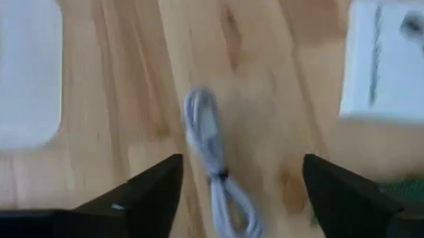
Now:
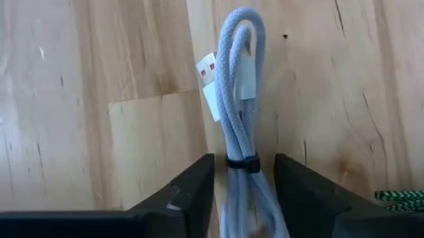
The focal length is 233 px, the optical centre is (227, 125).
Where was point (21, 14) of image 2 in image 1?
[74, 96]
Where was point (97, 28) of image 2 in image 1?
[119, 100]
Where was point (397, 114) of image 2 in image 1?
[319, 138]
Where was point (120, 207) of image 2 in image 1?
hidden
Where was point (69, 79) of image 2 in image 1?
[103, 133]
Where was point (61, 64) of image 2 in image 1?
[97, 124]
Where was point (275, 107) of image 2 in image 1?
[235, 140]
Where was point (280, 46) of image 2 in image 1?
[235, 101]
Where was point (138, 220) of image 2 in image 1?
on the gripper
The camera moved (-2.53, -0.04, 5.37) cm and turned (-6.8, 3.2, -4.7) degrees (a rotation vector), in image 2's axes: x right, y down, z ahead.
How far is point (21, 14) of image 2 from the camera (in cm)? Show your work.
Match in image 1: (74, 96)
Lens distortion: small
With the camera's turn undone = (74, 96) rotated by (6.8, -3.2, 4.7) degrees = (55, 52)
Parallax in y = 52 − 14 = 38 px
Pixels from centre = 52 − 125 = -73 px
Depth = (focal length × move down − pixels from centre × move ahead) ÷ parallax = (233 × (-0.04) − (-73) × 5.37) ÷ 38 = (-9.32 − (-392.01)) ÷ 38 = 382.69 ÷ 38 = 10.1 cm
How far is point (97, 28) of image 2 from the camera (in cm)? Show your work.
Match in image 1: (119, 100)
Lens distortion: small
With the camera's turn undone = (119, 100) rotated by (6.8, -3.2, 4.7) degrees = (104, 61)
Parallax in y = 61 − 28 = 33 px
Pixels from centre = 61 − 125 = -64 px
Depth = (focal length × move down − pixels from centre × move ahead) ÷ parallax = (233 × (-0.04) − (-64) × 5.37) ÷ 33 = (-9.32 − (-343.68)) ÷ 33 = 334.36 ÷ 33 = 10.1 cm
